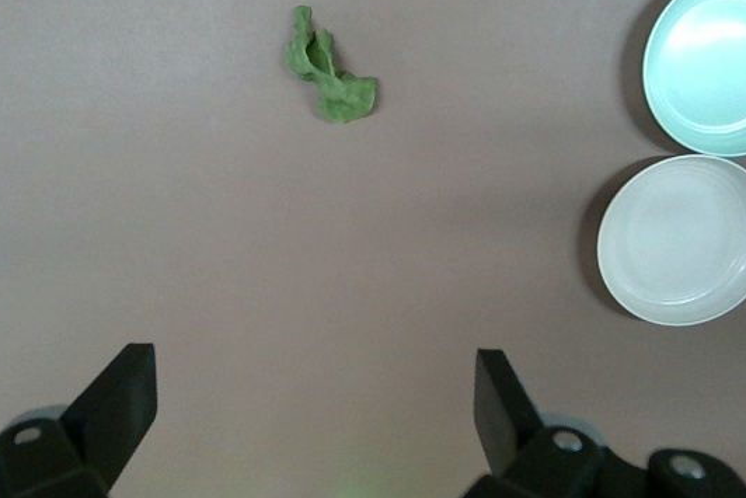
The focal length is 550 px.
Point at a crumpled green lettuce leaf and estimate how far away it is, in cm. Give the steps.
Pixel: (330, 80)
Opposite edges: (291, 35), (365, 116)
Span in the image = √((365 − 291)² + (116 − 35)²) = 110 px
Real span ≈ 11.3 cm
Distance from the camera = focal length × real span ÷ span in the image = 550 × 11.3 ÷ 110 = 56.5 cm
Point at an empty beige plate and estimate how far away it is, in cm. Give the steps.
Pixel: (686, 239)
Opposite edges: (687, 156), (687, 326)
Span in the image = 326 − 156 = 170 px
Real span ≈ 19.7 cm
Distance from the camera = focal length × real span ÷ span in the image = 550 × 19.7 ÷ 170 = 63.7 cm
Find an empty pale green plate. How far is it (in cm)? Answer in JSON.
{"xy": [724, 58], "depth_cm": 57.9}
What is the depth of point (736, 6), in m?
0.569
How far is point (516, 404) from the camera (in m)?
0.119
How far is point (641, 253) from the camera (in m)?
0.618
